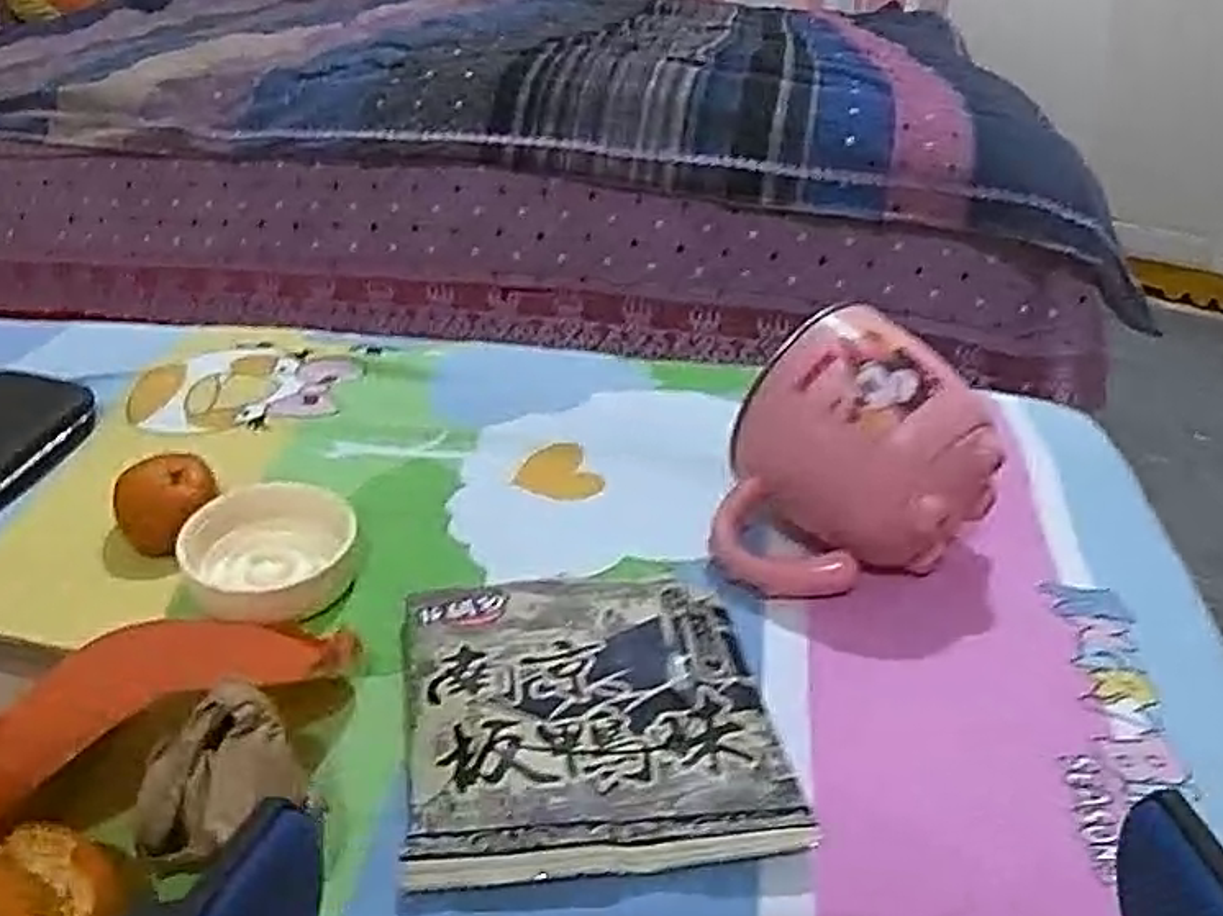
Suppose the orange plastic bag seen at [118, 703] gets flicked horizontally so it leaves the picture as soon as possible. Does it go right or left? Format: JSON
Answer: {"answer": "left"}
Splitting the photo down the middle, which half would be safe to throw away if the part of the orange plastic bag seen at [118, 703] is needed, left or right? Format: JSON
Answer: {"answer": "right"}
